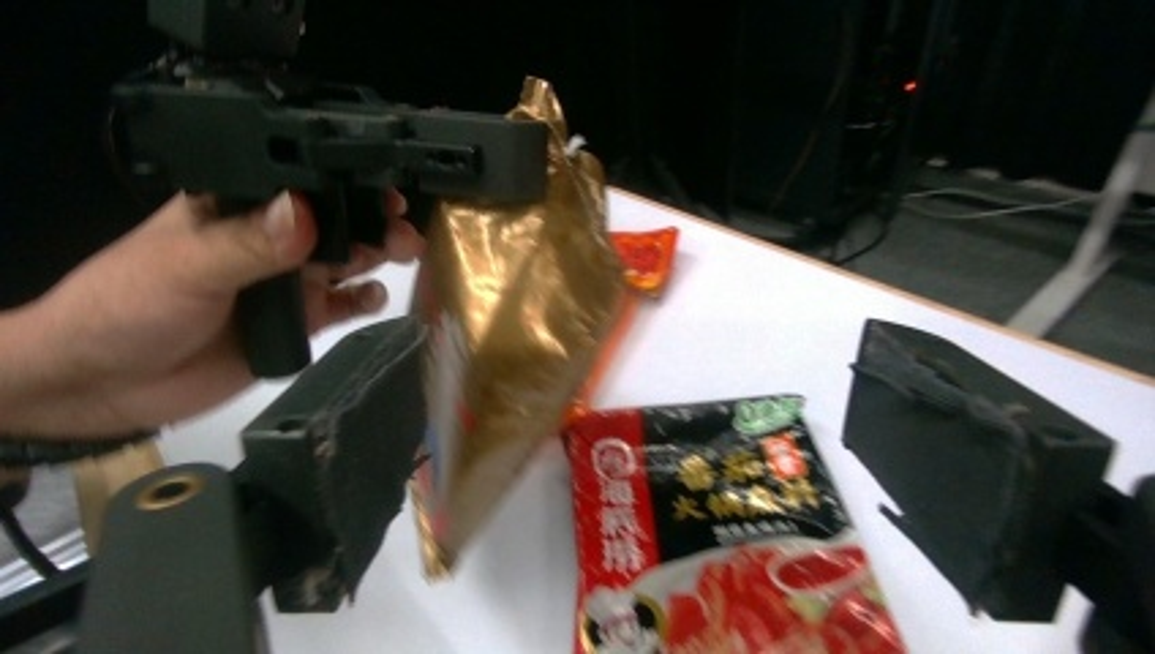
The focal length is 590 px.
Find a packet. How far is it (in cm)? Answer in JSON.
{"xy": [723, 570], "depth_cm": 27.6}
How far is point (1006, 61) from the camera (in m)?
1.738
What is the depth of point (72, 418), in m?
0.209
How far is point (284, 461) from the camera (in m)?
0.063
